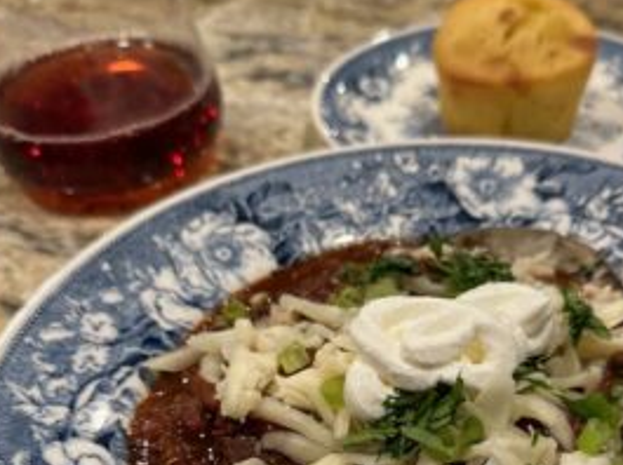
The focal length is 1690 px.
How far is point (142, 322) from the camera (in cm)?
53.3
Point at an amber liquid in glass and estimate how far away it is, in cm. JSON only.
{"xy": [104, 123], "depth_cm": 59.6}
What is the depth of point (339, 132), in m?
0.648
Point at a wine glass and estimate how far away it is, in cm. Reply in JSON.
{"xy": [83, 38], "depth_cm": 62.5}
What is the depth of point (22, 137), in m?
0.593
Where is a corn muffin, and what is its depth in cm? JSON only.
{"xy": [513, 62], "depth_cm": 62.9}
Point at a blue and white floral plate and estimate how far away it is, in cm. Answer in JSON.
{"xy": [605, 116], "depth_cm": 66.4}
